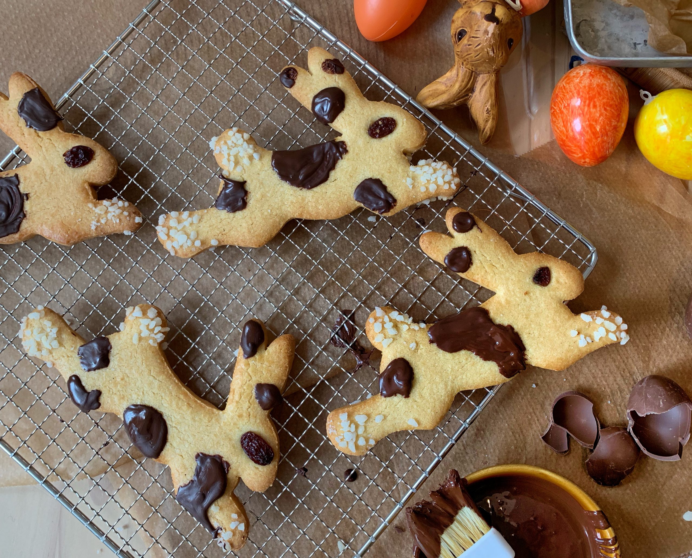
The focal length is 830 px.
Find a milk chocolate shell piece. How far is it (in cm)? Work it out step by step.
Location: (572, 421)
Edge pixels: (561, 453), (582, 393)
Apparent span = √((582 - 561)² + (453 - 393)²) = 64 px
True span ≈ 3.7 cm
Distance from the camera = focal length × true span / apparent span = 830 × 3.7 / 64 = 48.0 cm
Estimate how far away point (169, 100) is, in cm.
49.4
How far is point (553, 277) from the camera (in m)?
0.456
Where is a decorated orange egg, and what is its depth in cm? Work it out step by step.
Location: (589, 113)
Edge pixels: (583, 166), (594, 64)
Apparent span = √((594 - 583)² + (166 - 64)²) = 103 px
True span ≈ 5.8 cm
Distance from the camera = focal length × true span / apparent span = 830 × 5.8 / 103 = 46.7 cm
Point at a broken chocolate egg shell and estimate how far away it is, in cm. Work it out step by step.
Location: (612, 457)
Edge pixels: (600, 484), (625, 428)
Apparent span = √((625 - 600)² + (484 - 428)²) = 61 px
True span ≈ 3.5 cm
Distance from the camera = focal length × true span / apparent span = 830 × 3.5 / 61 = 47.6 cm
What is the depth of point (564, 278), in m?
0.454
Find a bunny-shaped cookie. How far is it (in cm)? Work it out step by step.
Location: (472, 334)
Edge pixels: (326, 428), (578, 270)
Apparent span = √((578 - 326)² + (428 - 270)²) = 297 px
True span ≈ 16.4 cm
Distance from the camera = focal length × true span / apparent span = 830 × 16.4 / 297 = 45.8 cm
